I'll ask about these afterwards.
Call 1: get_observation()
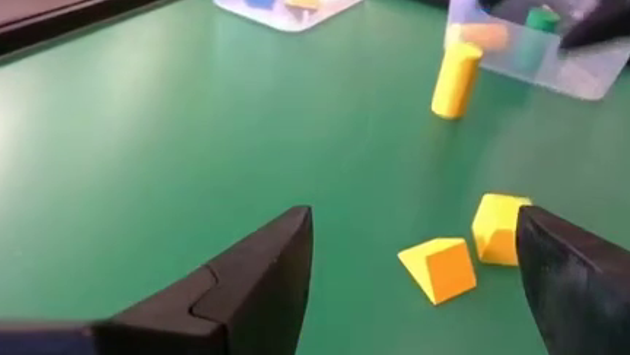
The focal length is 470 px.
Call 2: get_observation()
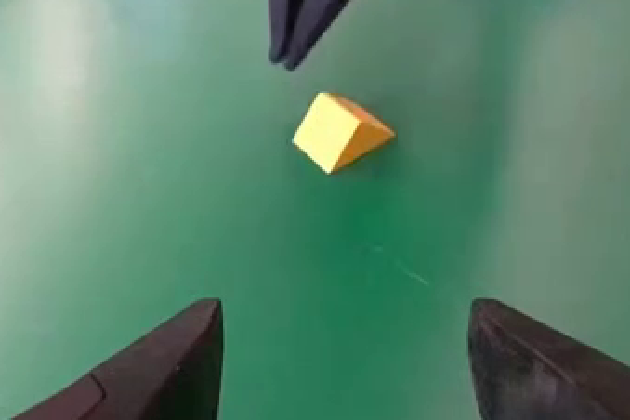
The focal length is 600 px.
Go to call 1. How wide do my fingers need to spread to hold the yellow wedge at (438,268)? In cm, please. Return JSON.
{"result_cm": 3.4}
